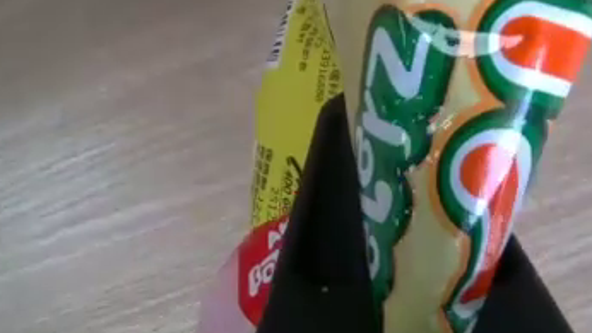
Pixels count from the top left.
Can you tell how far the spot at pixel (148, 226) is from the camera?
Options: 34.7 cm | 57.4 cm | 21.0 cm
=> 21.0 cm
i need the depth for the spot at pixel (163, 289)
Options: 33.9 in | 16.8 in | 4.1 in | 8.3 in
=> 8.3 in
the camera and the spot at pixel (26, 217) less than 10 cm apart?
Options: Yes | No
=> No
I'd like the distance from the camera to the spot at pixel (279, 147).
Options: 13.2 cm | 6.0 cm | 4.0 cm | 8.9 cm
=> 13.2 cm
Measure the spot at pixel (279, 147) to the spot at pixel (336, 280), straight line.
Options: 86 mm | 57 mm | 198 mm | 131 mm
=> 57 mm
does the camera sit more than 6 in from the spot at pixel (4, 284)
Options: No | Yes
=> Yes
